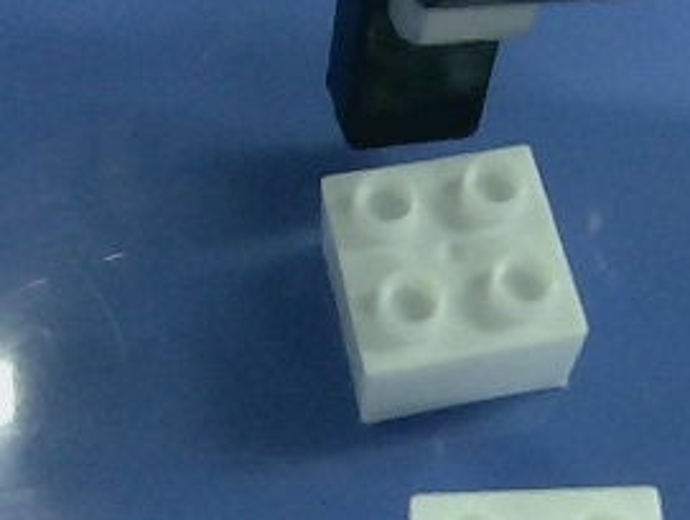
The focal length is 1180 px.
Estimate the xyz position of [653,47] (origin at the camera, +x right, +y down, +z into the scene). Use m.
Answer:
(0.055, -0.038, 0.209)

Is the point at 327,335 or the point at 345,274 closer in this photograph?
the point at 345,274

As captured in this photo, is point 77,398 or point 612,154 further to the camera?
point 612,154

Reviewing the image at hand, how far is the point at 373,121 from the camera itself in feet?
0.574

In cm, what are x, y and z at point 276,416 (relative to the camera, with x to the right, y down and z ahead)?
(-1.0, 2.3, 17.5)

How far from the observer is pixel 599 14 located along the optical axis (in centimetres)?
21.2

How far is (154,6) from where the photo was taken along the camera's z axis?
211 mm

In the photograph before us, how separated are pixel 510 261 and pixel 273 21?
7.2cm

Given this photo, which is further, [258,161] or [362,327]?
[258,161]

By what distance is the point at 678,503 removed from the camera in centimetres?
16.9

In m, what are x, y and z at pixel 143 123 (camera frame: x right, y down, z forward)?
(-0.033, -0.022, 0.199)

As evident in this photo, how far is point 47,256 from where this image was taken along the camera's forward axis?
187 mm

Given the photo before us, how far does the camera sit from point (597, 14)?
0.212 m

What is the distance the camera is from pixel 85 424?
0.174 meters

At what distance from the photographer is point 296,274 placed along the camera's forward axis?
186 mm

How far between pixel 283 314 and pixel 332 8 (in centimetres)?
6.1

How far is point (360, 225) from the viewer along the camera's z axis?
164mm

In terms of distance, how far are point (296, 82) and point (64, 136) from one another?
39mm

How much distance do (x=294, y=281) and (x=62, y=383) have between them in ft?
0.122

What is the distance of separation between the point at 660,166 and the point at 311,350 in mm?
67

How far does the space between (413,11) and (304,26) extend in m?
0.062
